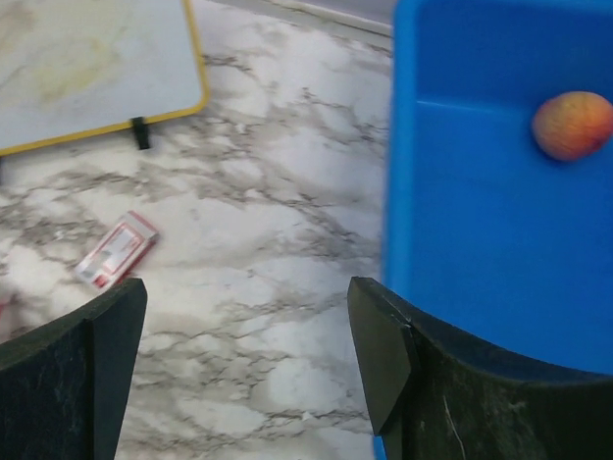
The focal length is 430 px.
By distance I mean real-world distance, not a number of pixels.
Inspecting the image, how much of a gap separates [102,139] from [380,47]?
0.32 meters

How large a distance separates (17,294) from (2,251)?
0.04 m

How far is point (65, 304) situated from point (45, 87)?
7.59 inches

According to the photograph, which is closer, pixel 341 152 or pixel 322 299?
pixel 322 299

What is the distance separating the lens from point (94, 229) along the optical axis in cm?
38.2

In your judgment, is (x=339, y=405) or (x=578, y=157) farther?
(x=578, y=157)

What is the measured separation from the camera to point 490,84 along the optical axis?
0.44m

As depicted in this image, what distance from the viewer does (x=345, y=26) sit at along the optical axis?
48.4cm

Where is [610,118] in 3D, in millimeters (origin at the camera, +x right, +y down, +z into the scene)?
(278, -103, 416)

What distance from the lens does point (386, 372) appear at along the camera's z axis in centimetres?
10.8

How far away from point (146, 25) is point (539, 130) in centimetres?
38.7

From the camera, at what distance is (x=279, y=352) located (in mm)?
374

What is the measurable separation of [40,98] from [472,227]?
1.374ft

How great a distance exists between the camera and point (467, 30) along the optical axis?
38.3cm

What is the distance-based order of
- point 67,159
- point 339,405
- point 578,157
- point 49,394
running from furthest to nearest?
point 578,157
point 67,159
point 339,405
point 49,394

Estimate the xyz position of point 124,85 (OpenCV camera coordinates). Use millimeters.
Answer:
(-165, -131, 371)

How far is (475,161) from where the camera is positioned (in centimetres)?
45.1

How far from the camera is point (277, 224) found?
1.335 feet

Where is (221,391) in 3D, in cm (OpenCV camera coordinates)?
(-7.4, 13.9, 35.8)

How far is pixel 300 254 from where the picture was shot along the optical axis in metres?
0.40

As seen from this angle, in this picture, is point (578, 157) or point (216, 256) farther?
point (578, 157)

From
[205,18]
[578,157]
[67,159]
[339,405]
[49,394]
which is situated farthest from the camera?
[205,18]

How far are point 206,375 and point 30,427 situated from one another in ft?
1.01
